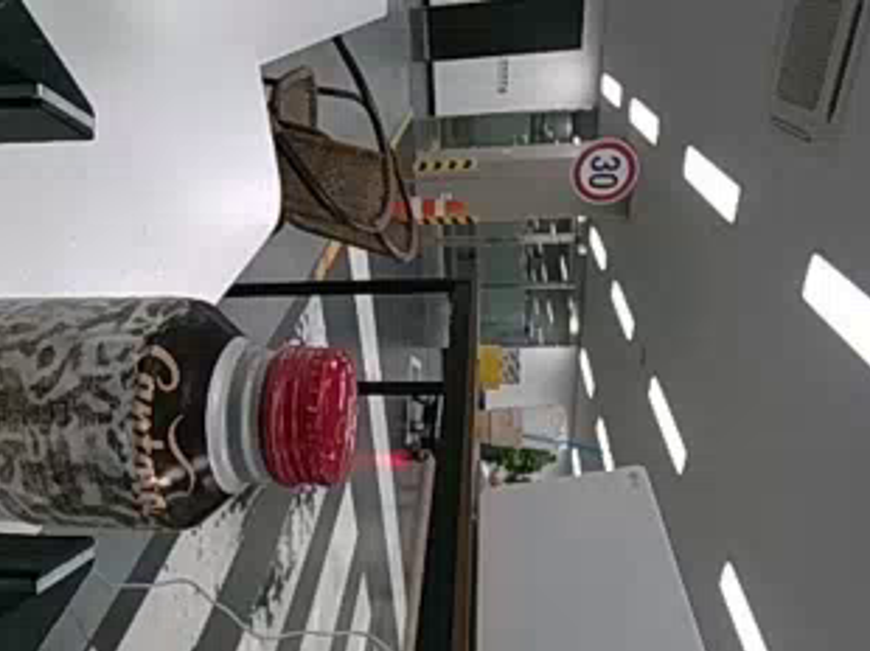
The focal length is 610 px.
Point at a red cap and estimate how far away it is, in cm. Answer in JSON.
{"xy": [307, 405], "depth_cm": 15.7}
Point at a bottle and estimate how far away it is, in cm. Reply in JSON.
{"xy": [71, 413], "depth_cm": 14.6}
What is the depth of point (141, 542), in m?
1.746
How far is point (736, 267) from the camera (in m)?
4.332
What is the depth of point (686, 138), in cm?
537.2
